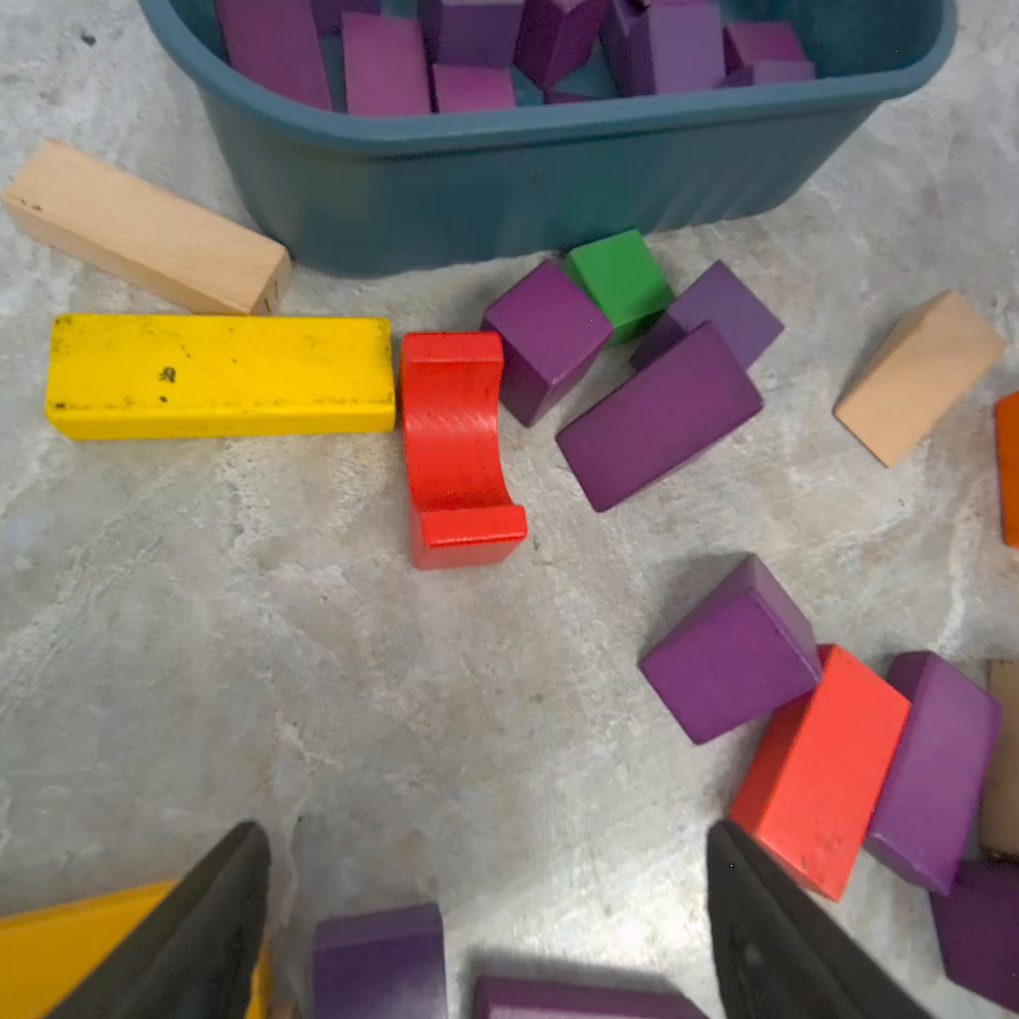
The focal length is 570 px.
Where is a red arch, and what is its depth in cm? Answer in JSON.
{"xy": [454, 439], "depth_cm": 16.7}
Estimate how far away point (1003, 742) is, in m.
0.184
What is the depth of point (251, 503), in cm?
16.5
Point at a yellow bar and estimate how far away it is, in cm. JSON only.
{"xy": [216, 376], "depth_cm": 15.7}
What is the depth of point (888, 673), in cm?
18.9
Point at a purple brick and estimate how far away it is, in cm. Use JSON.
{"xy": [378, 962], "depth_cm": 13.0}
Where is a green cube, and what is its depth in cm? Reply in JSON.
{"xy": [616, 277], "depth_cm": 19.2}
